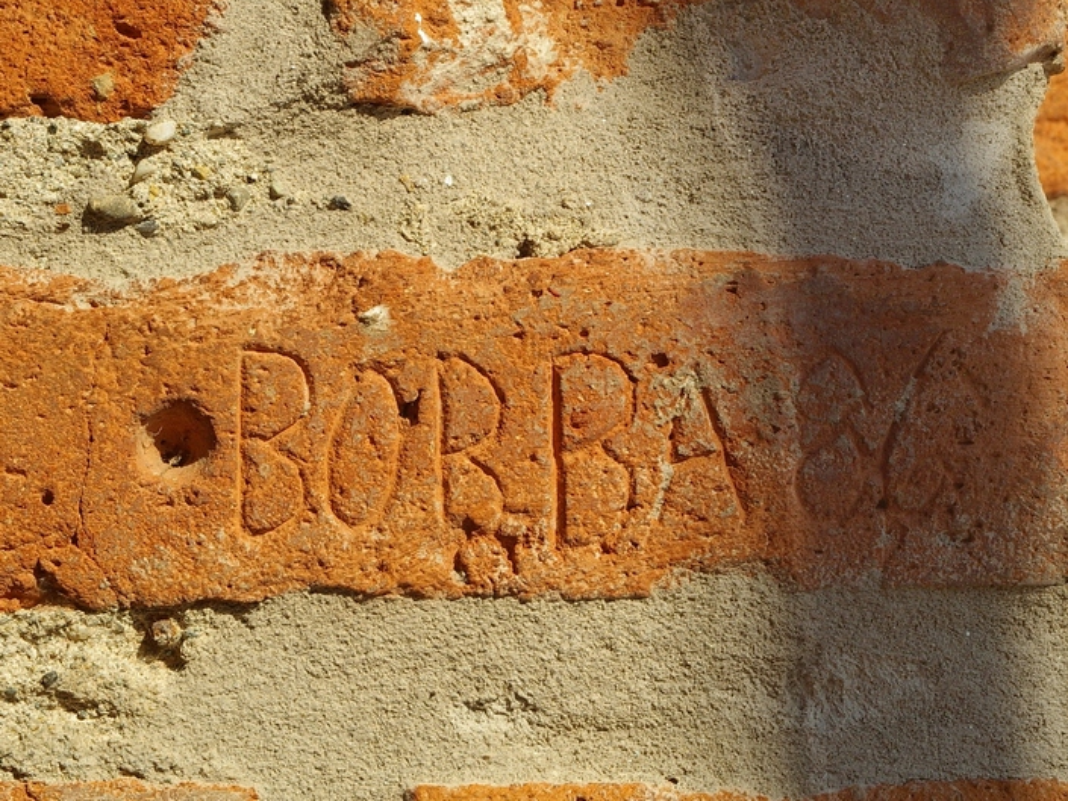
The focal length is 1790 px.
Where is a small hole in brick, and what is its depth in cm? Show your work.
Position in the image: (176, 438)
Edge pixels: (141, 459), (209, 418)
Size in pixels = sqrt((209 - 141)^2 + (459 - 418)^2) = 79 px
Physical size: about 1.5 cm
Depth = focal length * physical size / size in pixels = 1790 * 1.5 / 79 = 34.0 cm
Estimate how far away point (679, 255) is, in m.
0.34
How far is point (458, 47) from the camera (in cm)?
34.7
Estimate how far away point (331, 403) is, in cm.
33.4
